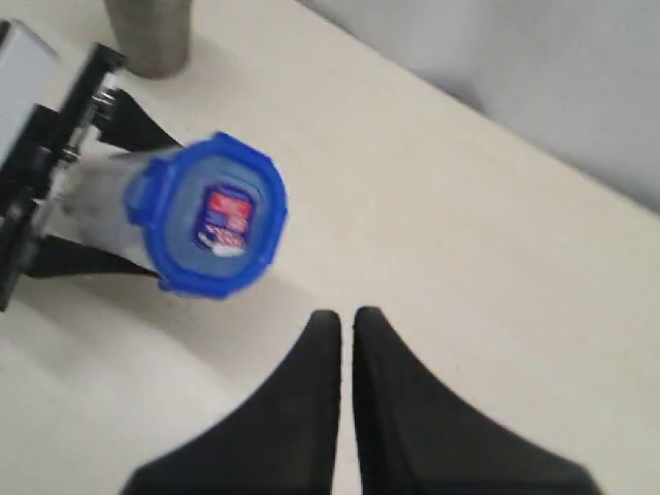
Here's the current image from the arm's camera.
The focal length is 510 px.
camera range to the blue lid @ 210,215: 21 centimeters
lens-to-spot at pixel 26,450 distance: 32 centimeters
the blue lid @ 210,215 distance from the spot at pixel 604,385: 35 centimeters
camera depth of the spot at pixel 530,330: 42 centimeters
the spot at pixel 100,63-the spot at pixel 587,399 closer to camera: The spot at pixel 100,63
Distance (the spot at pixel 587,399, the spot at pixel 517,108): 28 centimeters
